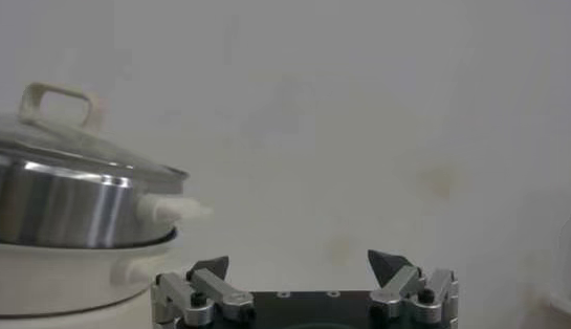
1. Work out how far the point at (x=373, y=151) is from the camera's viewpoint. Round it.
0.70 m
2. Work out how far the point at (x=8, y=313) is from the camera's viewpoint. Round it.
0.27 m
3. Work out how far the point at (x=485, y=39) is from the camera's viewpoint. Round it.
0.68 m
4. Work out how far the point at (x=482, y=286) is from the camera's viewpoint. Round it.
0.69 m
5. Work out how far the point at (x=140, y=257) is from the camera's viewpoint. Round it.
0.33 m
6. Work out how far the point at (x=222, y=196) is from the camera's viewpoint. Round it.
0.72 m
